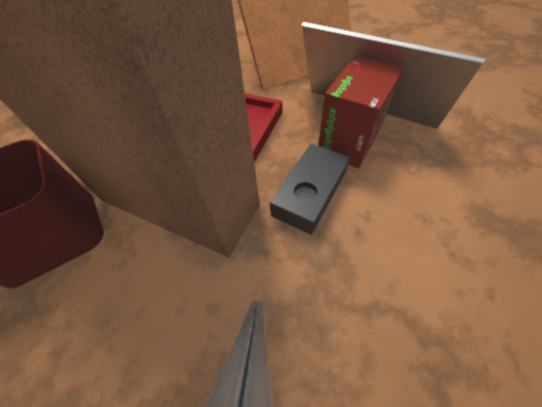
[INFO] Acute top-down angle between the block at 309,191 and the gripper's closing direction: 62°
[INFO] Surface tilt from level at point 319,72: 68°
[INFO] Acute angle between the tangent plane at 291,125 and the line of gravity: 90°
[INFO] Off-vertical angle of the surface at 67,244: 0°
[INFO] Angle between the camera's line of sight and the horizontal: 55°
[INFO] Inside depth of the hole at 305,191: 0.008 m
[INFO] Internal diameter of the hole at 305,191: 0.022 m
